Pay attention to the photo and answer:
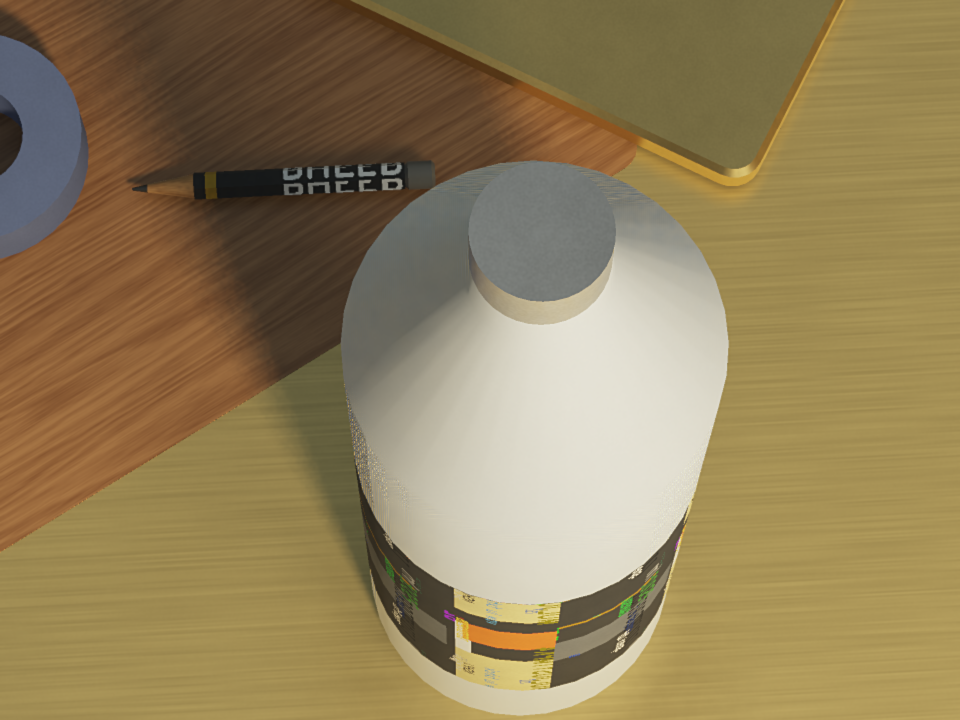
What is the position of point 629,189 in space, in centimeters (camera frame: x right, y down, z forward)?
(3.4, -3.9, 72.4)

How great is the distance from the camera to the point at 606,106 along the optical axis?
970mm

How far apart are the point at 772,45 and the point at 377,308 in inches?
12.08

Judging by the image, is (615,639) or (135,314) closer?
(615,639)

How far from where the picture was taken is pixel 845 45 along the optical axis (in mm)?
989

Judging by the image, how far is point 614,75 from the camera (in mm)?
973

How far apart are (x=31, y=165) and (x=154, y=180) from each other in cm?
4.0

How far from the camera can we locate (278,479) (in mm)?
949

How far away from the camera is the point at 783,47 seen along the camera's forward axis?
0.98 m

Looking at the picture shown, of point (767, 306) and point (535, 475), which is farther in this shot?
point (767, 306)

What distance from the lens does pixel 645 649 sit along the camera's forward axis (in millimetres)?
935

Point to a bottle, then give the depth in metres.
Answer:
(529, 426), 0.682 metres

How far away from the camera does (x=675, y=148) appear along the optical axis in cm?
96.8

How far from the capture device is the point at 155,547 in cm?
94.3

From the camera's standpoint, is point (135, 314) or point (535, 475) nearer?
point (535, 475)

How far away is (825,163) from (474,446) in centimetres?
31.8

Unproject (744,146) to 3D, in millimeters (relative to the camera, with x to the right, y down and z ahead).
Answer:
(81, -65, 967)

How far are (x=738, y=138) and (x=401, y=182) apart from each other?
104 mm
